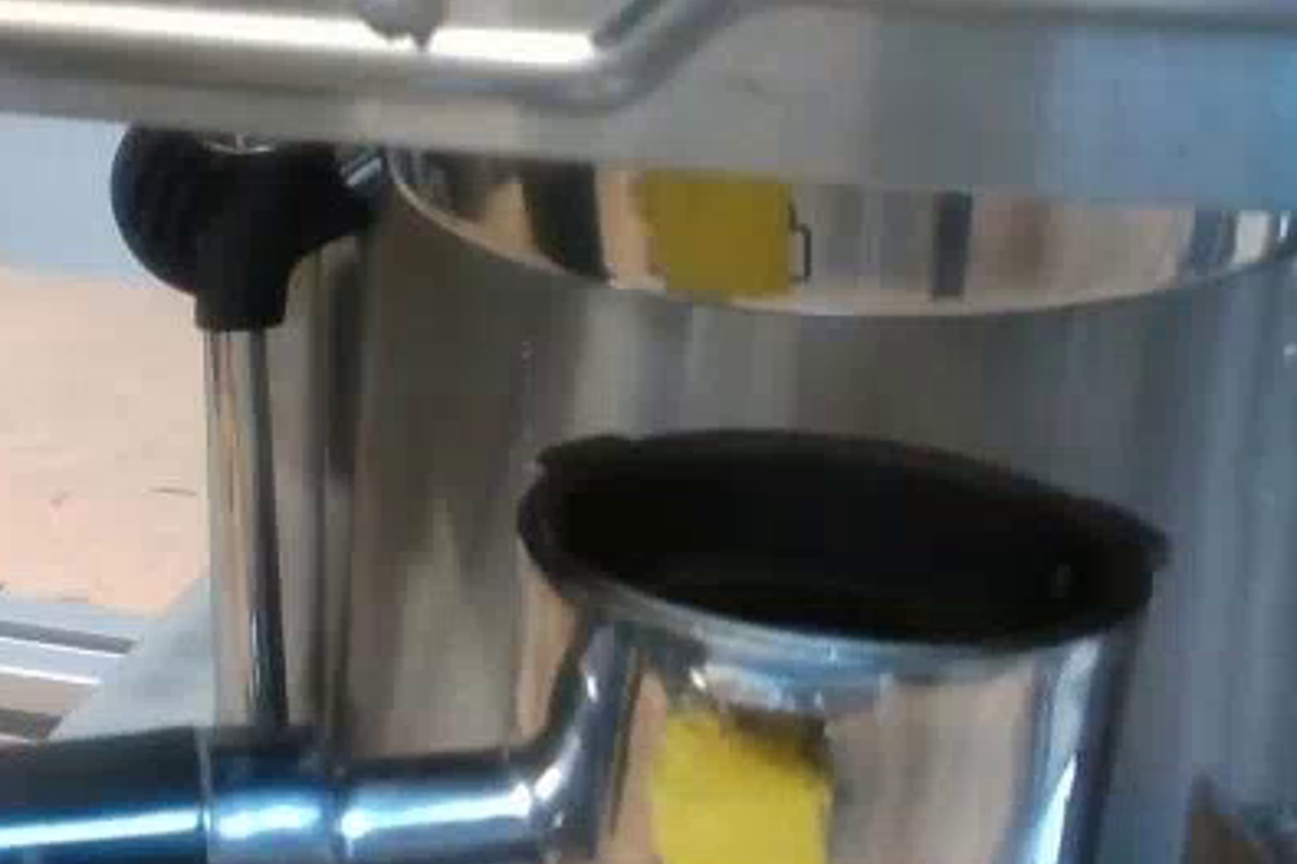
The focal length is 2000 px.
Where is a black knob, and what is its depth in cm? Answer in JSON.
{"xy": [221, 221], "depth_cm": 26.2}
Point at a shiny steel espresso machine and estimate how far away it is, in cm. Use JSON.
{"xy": [865, 724], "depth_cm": 17.2}
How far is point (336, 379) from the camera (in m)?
0.278
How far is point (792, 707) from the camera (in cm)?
17.2
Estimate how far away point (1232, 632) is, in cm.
26.4
